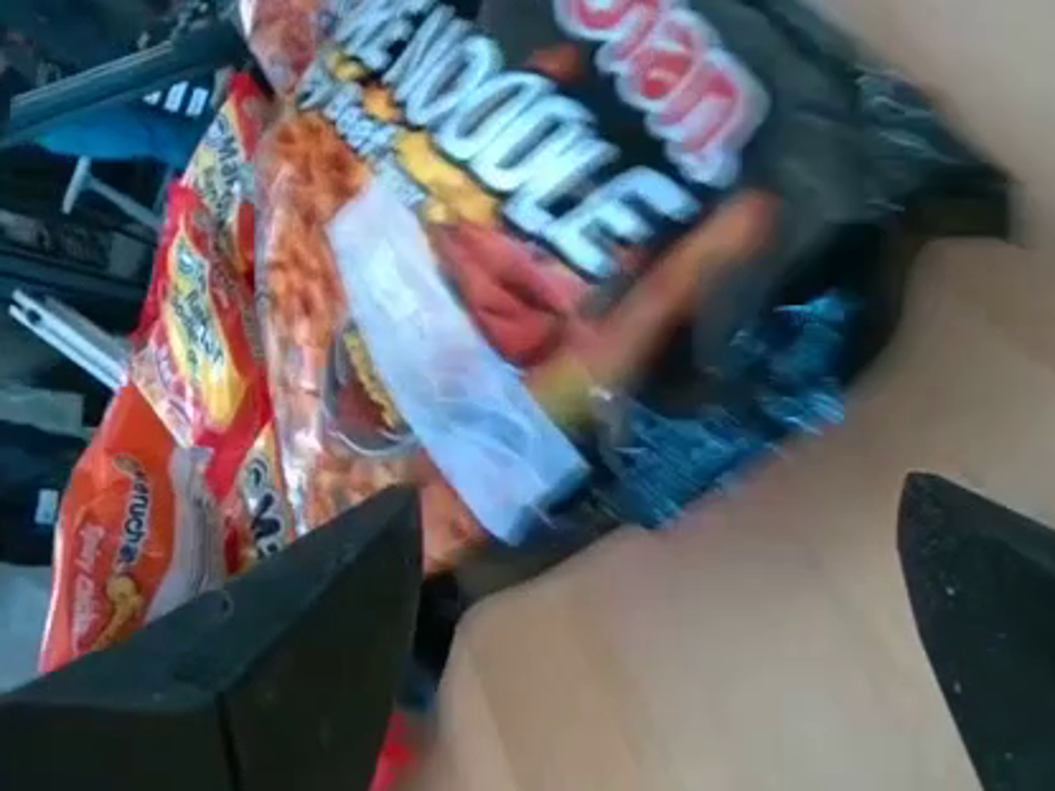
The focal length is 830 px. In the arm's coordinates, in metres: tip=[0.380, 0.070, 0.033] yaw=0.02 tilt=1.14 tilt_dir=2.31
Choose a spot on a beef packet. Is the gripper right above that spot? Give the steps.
Beef packet: at (611, 184)
Spot straight below the gripper: (840, 547)
Gap right in the picture: about 0.007 m (measured parallel to the ground, though from here the point appears left of the landing spot)
Gap up in the picture: about 0.043 m
Picture right, in the arm's axes = (cos(yaw), sin(yaw)) = (cos(0.02), sin(0.02)) = (1.000, 0.020)
Picture up, in the arm's axes = (-sin(yaw), cos(yaw)) = (-0.020, 1.000)
Move = gap right * picture right + gap up * picture up = 0.007 * (1.000, 0.020) + 0.043 * (-0.020, 1.000) = (0.006, 0.043) m
Goal = tip + move = (0.380, 0.070) + (0.006, 0.043) = (0.386, 0.113) m
Distance to move = sqrt(0.006^2 + 0.043^2) = 0.043 m
Lined up (within 0.02 m)? 0.043 >= 0.02, so no
